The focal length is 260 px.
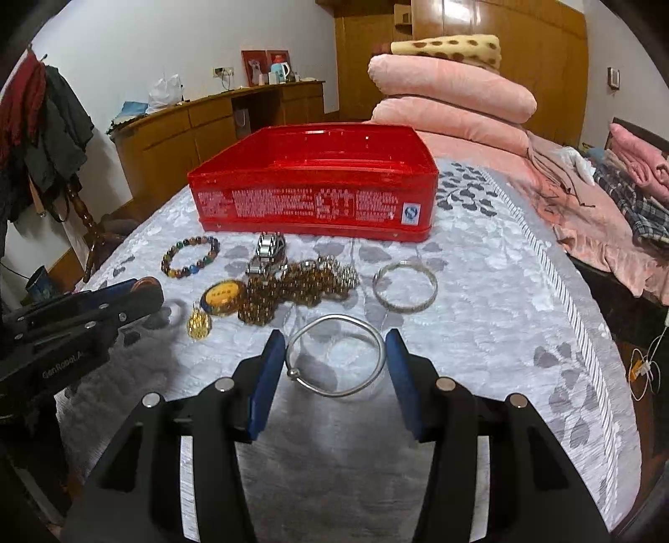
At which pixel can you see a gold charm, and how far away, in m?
(199, 324), 0.162 m

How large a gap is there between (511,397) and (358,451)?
0.257ft

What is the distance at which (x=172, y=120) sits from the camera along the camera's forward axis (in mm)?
1110

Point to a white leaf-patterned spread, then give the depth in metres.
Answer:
[502,293], 0.176 metres

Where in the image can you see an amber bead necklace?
(293, 288)

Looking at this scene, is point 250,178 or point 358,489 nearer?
point 358,489

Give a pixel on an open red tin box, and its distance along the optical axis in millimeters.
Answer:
(314, 205), 219 millimeters

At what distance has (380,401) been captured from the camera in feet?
0.411

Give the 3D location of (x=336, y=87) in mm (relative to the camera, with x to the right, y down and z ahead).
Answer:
(13, -2914, 3232)

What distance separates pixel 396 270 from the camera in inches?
7.93

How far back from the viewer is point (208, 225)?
0.830 ft

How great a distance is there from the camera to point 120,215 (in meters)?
1.314

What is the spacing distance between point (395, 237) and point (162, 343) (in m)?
0.213

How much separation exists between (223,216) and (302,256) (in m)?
0.099

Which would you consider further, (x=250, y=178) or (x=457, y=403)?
(x=250, y=178)

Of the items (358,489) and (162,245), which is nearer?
(358,489)

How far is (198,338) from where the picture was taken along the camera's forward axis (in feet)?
0.516

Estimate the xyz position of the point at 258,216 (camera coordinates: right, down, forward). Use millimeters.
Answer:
(-74, -56, 236)

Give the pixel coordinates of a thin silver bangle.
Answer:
[354,387]

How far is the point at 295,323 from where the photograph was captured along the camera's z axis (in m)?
0.167

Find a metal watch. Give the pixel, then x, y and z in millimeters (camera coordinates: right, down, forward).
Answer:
(270,251), at (-53, -19, 206)

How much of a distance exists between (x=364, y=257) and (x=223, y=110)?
1839 mm

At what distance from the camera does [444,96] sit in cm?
69.7
